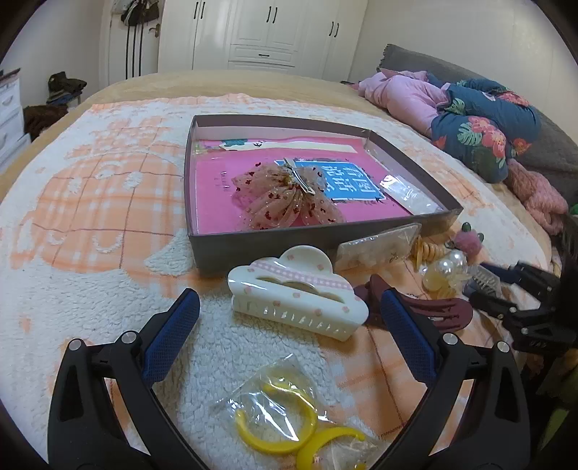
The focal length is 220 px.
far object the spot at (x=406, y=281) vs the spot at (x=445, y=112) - the spot at (x=445, y=112)
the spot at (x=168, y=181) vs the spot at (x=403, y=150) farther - the spot at (x=403, y=150)
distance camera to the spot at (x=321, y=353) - 11 centimeters
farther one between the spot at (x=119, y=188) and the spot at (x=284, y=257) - the spot at (x=119, y=188)
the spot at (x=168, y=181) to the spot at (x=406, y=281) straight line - 24 centimeters
